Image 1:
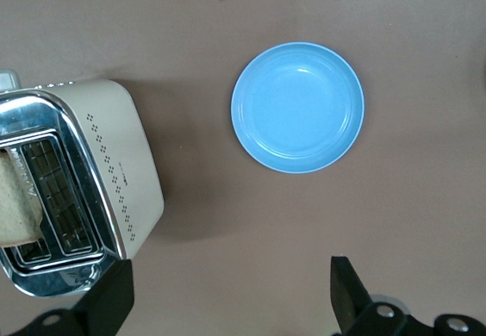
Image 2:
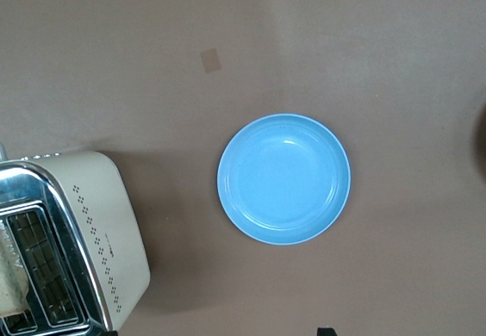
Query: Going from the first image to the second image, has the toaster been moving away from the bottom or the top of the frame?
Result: the top
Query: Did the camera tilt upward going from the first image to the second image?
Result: yes
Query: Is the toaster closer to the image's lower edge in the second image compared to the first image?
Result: yes
